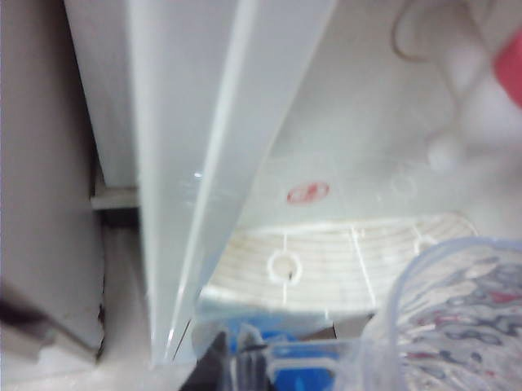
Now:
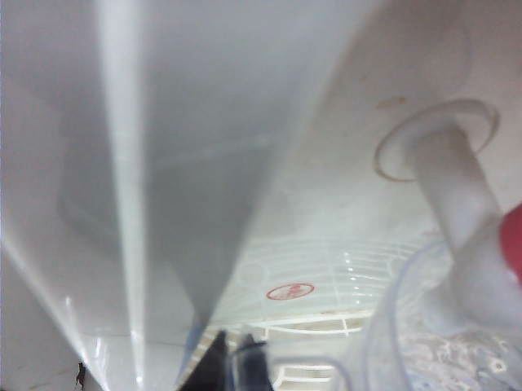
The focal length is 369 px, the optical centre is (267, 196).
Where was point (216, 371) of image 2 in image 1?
on the gripper
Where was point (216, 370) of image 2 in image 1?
on the gripper
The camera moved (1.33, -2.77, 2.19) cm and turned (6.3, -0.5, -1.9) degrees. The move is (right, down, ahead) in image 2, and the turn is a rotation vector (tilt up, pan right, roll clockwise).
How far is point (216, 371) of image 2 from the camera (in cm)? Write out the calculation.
Same point in image 1: it moves with the camera, so can't triangulate
Depth by eye ≈ 8.0 cm
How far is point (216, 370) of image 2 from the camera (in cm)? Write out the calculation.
Same point in image 1: it moves with the camera, so can't triangulate
Depth by eye ≈ 8.1 cm
